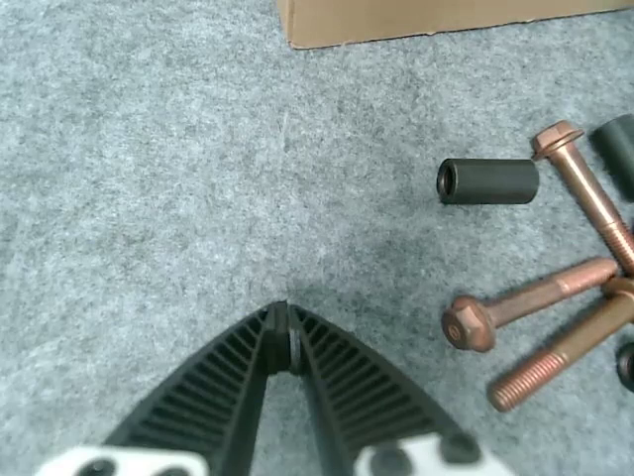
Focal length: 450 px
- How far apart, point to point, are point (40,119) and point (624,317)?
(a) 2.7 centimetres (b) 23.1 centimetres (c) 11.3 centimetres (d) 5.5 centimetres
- (b) 23.1 centimetres
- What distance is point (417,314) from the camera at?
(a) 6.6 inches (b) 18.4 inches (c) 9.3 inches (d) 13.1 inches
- (a) 6.6 inches
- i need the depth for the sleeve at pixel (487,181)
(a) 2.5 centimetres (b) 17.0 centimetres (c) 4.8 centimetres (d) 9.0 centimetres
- (b) 17.0 centimetres
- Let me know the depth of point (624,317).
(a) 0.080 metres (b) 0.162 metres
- (b) 0.162 metres
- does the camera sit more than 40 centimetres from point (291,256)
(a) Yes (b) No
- (b) No
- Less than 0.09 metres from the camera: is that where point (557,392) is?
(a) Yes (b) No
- (b) No
